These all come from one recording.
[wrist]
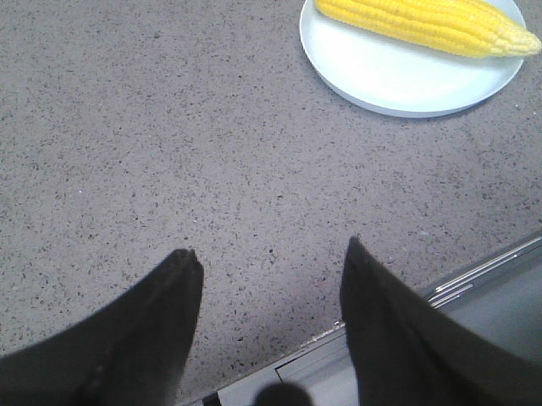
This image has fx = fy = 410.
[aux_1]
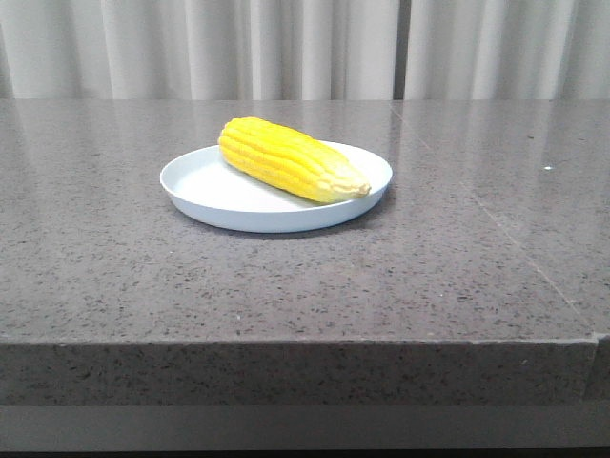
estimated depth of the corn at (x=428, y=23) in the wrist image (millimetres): 322
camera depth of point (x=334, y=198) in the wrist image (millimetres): 296
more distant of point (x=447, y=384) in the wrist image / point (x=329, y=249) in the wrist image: point (x=329, y=249) in the wrist image
